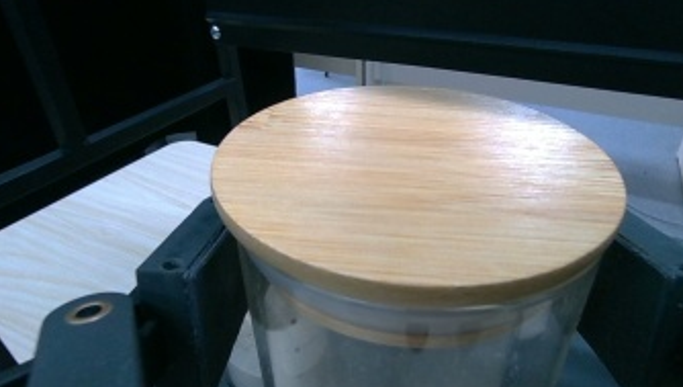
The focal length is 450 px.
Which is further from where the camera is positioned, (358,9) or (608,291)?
(358,9)

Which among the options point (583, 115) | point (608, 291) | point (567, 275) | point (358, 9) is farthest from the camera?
point (583, 115)

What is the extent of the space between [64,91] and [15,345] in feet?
0.612

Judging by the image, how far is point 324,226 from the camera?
0.214ft

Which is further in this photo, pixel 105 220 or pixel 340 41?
pixel 105 220

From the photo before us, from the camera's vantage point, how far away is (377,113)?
0.096 m

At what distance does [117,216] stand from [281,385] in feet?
1.300

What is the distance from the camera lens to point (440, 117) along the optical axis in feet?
0.306

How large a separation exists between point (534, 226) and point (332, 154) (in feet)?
0.121

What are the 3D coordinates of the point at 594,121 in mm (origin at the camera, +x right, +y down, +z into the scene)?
(1217, -345, 2072)

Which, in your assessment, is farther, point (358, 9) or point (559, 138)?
point (358, 9)

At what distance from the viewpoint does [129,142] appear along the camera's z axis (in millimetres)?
256

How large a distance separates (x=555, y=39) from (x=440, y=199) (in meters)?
0.180

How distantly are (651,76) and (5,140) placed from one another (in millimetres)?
1140

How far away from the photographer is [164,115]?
27.3cm

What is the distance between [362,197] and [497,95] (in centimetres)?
152.5

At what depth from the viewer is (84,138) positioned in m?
0.234

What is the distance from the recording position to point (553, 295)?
0.060 meters

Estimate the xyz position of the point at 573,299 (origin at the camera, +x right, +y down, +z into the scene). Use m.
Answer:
(0.034, 0.016, 0.064)

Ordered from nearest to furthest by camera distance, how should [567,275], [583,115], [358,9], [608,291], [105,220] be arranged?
[567,275] < [608,291] < [358,9] < [105,220] < [583,115]

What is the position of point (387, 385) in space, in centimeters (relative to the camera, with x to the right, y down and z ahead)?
(0.7, 2.8, 6.5)

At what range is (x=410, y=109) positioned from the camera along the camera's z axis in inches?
3.85

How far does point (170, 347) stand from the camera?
75mm
